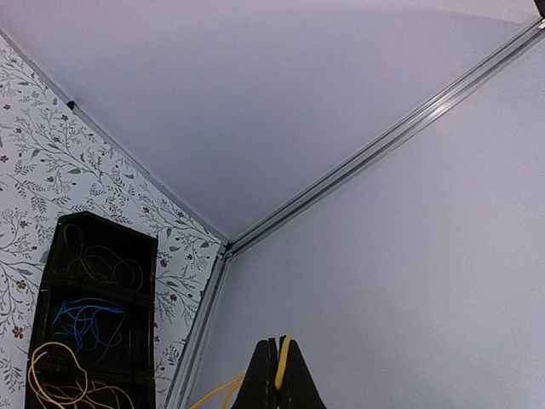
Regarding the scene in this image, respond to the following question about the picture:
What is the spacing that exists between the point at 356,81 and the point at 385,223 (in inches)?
10.77

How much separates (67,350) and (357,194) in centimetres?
55.4

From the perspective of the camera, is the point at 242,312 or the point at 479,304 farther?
the point at 242,312

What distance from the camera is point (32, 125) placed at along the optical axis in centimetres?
45.3

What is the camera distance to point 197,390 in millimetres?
465

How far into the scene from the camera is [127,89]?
1.832ft

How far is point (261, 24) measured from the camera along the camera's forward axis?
46.2cm

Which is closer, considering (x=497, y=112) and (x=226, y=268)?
(x=497, y=112)

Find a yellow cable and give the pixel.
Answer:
(283, 362)

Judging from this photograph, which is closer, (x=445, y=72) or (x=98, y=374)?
(x=98, y=374)

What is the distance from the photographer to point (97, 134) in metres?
0.587

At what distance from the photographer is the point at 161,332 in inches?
18.32

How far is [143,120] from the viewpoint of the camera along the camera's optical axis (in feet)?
1.962

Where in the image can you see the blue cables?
(85, 321)

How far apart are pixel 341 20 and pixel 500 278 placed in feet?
1.539

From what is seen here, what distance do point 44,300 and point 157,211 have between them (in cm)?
33.7

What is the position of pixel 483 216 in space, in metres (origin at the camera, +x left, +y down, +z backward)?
(-0.253, 0.017, -0.287)

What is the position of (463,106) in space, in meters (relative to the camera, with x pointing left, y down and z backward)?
(-0.354, -0.178, -0.441)

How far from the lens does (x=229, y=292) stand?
647 mm

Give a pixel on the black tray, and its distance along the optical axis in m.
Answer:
[95, 292], 0.345 m
